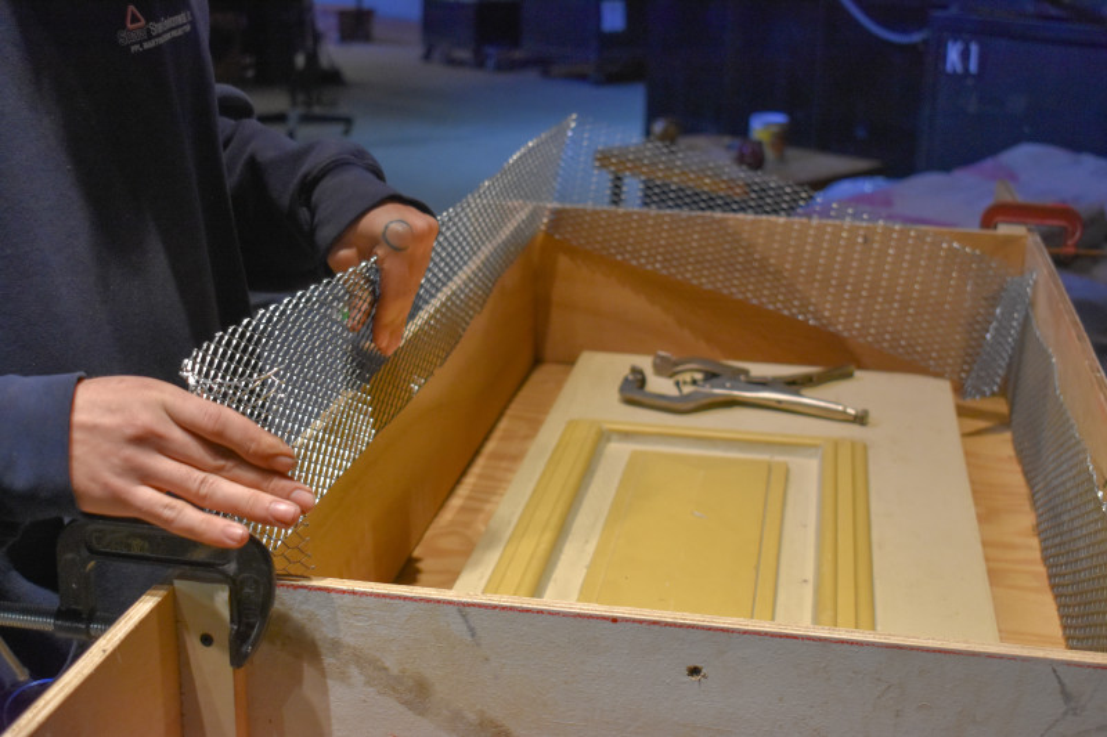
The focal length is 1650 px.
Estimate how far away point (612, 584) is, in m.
1.372
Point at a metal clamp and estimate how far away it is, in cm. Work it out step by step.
Position in the image: (735, 387)
Edges: (624, 379), (868, 412)
Apparent size = sqrt((868 - 624)**2 + (412 - 379)**2) = 246 px
Physical size ~ 25.1 cm
Distance from the camera = focal length * physical size / apparent size = 1650 * 25.1 / 246 = 168.4 cm
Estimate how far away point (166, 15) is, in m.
1.350
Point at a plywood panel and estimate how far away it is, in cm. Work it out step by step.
Position in the image: (895, 498)
Edges: (543, 427), (974, 527)
Apparent size = sqrt((974 - 543)**2 + (527 - 427)**2) = 442 px
Physical size ~ 40.5 cm
Distance from the camera = focal length * physical size / apparent size = 1650 * 40.5 / 442 = 151.2 cm
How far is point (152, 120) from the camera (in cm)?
134.0
